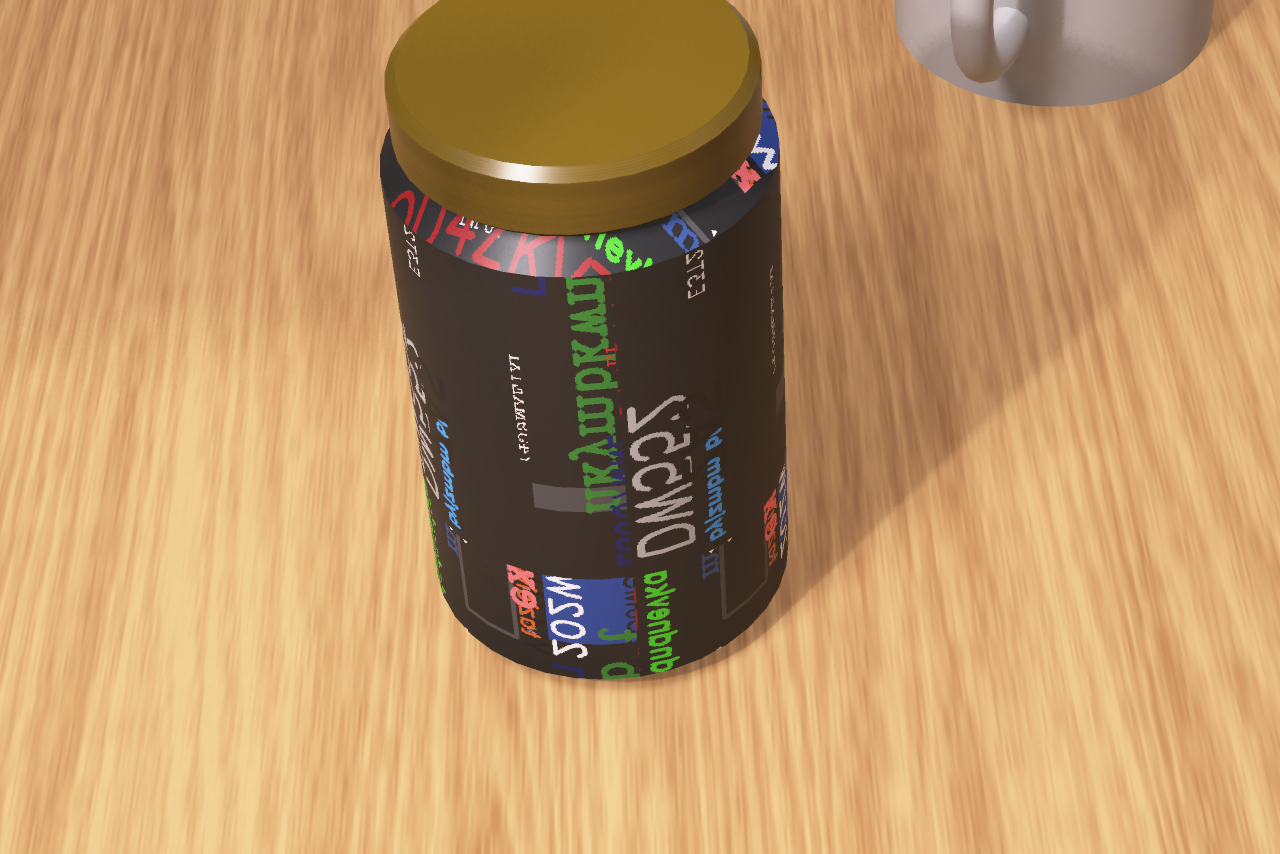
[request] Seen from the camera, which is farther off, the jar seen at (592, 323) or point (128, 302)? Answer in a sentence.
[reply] I think point (128, 302).
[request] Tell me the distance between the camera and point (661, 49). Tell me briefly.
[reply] Somewhere near 49.3 centimeters.
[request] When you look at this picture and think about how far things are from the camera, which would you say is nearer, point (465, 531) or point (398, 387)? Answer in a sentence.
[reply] I'd say point (465, 531).
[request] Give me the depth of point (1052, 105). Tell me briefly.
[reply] Somewhere near 68.7 centimeters.
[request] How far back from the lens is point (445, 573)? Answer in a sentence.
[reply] I'd estimate 55.8 centimeters.
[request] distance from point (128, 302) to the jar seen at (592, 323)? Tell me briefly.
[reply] Roughly 19.8 centimeters.
